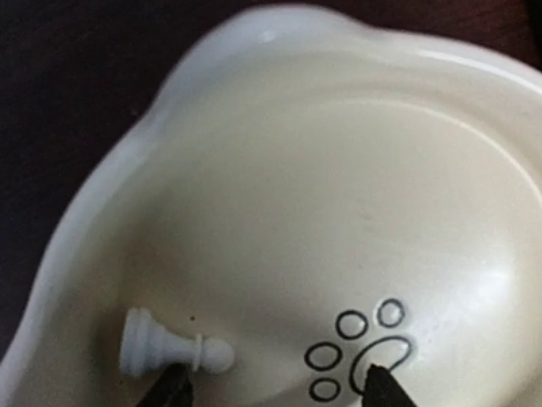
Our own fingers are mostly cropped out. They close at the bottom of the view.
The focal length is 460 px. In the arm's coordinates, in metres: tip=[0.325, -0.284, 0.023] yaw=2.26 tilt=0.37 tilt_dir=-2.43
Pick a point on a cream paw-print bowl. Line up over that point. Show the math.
Cream paw-print bowl: at (531, 221)
Spot straight below the gripper: (278, 380)
Error right in the image ≈ 0.056 m
Error up in the image ≈ 0.038 m
Image right, in the arm's axes = (cos(yaw), sin(yaw)) = (cos(2.26), sin(2.26)) = (-0.636, 0.772)
Image up, in the arm's axes = (-sin(yaw), cos(yaw)) = (-0.772, -0.636)
Move = error right * image right + error up * image up = 0.056 * (-0.636, 0.772) + 0.038 * (-0.772, -0.636) = (-0.065, 0.019) m
Goal = tip + move = (0.325, -0.284) + (-0.065, 0.019) = (0.260, -0.265) m
Length of the move = sqrt((-0.065)^2 + 0.019^2) = 0.068 m
Lined up before moving (within 0.02 m)? 0.068 >= 0.02, so no
